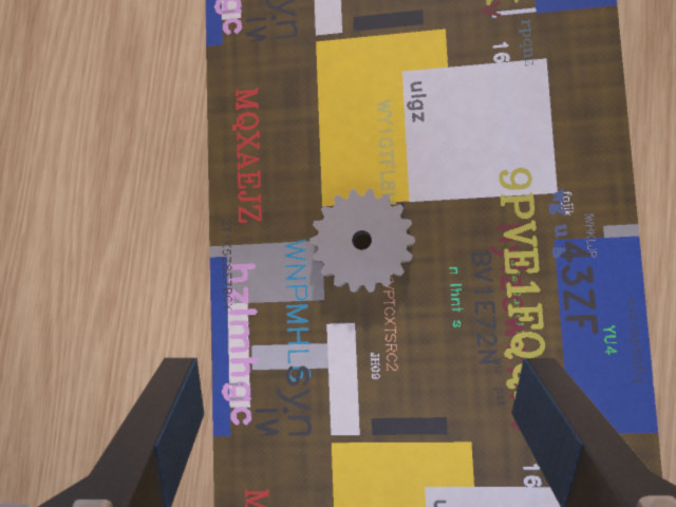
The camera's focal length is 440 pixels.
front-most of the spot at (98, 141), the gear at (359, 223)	The gear at (359, 223)
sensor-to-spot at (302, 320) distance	9 inches
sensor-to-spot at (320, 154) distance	9 inches
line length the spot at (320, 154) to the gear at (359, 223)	2 inches
